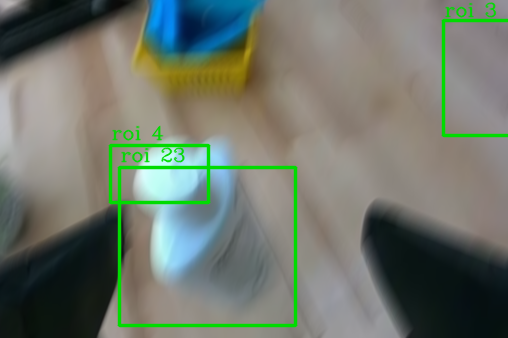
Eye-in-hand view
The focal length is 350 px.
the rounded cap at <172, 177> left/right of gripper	Left.
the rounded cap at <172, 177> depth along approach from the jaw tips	2.4 centimeters.
